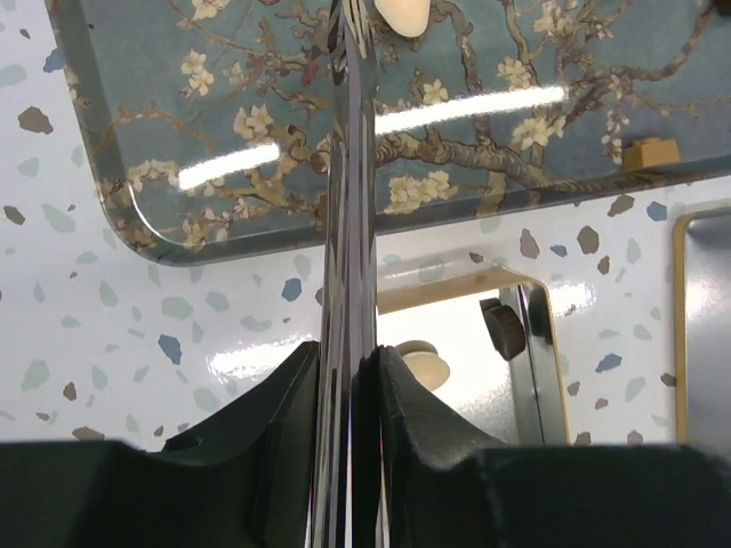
Looking through the camera, the point at [484, 42] is about 262 mm away.
The distance separating the point at [58, 397] and the point at [428, 67] is roughly 317 mm.
The distance from the camera to the point at [297, 378] is 109 mm.
The direct distance between the point at [297, 378] and the point at [535, 311] works out to 203 mm.
The estimated depth of the point at [535, 311] from the camera is 274 mm.
